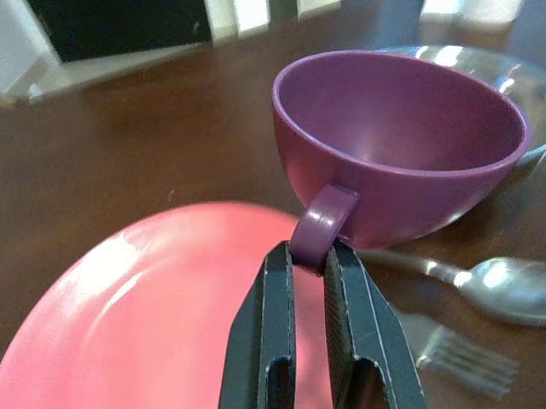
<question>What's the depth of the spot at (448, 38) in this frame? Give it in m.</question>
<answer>0.517 m</answer>
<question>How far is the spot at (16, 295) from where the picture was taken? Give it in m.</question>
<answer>0.245 m</answer>
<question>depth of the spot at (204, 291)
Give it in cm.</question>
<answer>22.9 cm</answer>
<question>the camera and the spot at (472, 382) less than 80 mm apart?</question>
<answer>no</answer>
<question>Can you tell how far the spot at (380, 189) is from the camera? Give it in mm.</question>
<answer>94 mm</answer>
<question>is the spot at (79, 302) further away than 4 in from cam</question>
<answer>yes</answer>
